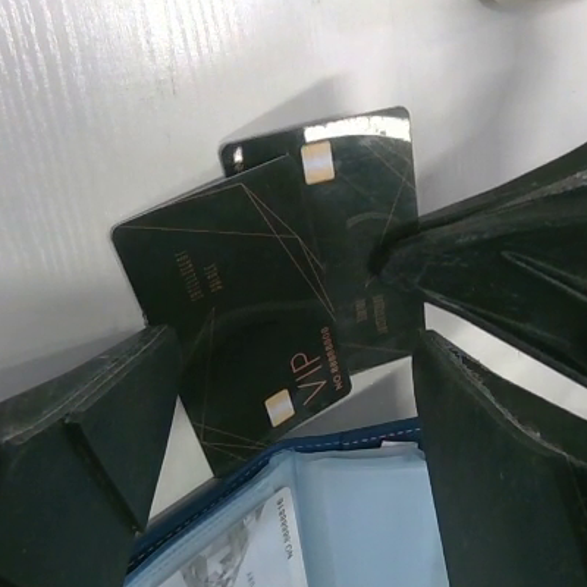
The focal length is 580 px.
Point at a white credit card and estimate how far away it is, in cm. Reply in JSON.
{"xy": [248, 575], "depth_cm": 17.8}
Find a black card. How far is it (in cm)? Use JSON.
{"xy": [355, 160], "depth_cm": 16.8}
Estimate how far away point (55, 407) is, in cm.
9.0
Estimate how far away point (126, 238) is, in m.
0.142
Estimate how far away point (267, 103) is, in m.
0.164
